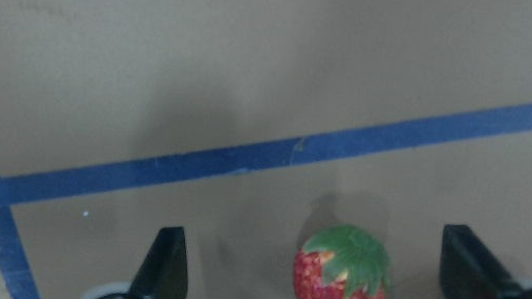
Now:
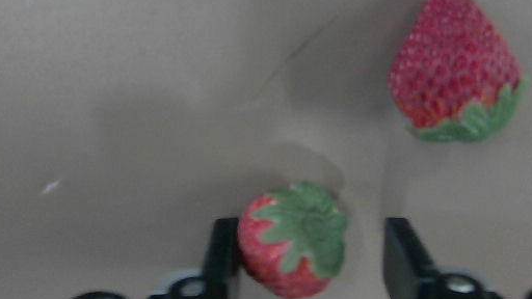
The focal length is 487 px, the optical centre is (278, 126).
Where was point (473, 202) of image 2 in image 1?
out of view
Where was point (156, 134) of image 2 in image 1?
out of view
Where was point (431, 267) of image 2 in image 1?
on the gripper
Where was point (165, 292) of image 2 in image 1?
on the gripper
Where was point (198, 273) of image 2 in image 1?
on the gripper
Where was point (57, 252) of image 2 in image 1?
out of view
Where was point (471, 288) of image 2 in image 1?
on the gripper
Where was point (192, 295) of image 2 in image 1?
on the gripper
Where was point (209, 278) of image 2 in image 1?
on the gripper
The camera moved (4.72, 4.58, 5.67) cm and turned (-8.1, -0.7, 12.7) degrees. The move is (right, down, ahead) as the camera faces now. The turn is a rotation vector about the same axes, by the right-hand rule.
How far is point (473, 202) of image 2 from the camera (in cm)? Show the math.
Same point in image 1: out of view, so can't triangulate
Depth by eye ≈ 16.4 cm
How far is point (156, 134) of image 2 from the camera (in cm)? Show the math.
Same point in image 1: out of view, so can't triangulate
Depth by eye ≈ 13.3 cm
